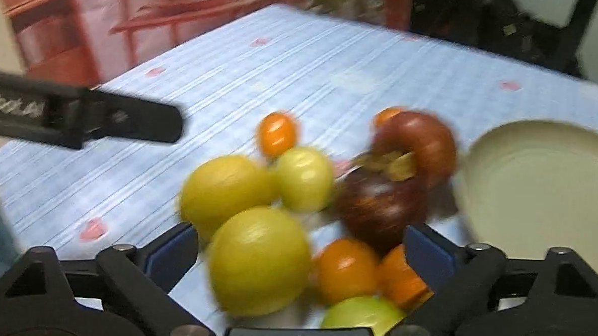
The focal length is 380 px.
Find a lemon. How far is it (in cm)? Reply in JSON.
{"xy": [258, 255], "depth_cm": 18.1}
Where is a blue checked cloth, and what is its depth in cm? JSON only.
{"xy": [333, 73], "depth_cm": 45.1}
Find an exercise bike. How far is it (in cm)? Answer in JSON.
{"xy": [462, 0], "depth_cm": 112.2}
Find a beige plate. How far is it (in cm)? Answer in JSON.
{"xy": [535, 184], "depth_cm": 25.6}
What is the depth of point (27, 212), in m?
0.287
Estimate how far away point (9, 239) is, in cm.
25.5
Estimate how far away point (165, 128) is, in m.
0.166
